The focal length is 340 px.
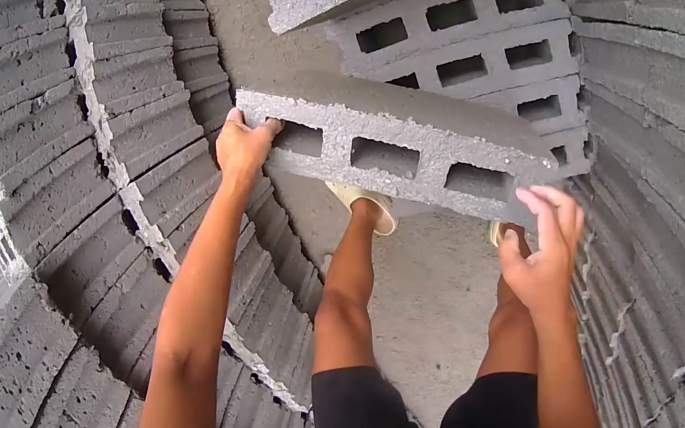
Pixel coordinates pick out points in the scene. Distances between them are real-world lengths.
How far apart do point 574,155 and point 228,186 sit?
1.876 ft

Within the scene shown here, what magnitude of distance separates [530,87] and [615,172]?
0.206 meters

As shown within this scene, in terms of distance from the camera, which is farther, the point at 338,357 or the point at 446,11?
the point at 446,11

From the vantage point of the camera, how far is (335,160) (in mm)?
401

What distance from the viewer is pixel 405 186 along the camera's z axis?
39.3 centimetres

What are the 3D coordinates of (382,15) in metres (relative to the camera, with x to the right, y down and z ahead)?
(0.050, -0.318, 0.473)

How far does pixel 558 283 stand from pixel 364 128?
25.9cm

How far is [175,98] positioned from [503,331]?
27.16 inches

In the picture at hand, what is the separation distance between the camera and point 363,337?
0.530m

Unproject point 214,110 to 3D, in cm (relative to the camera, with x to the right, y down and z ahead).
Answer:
(-29.5, -22.3, 69.3)

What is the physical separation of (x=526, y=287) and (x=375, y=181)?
0.694 ft

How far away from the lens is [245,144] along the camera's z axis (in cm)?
37.0

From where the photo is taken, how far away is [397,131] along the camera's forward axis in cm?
35.9

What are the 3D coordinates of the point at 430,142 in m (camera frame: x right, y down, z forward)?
(0.095, -0.079, 0.353)

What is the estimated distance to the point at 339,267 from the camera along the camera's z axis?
646 millimetres

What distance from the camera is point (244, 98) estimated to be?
398 millimetres

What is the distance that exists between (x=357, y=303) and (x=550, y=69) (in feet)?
1.711

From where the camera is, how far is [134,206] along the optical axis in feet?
1.462

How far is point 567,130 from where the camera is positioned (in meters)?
0.487
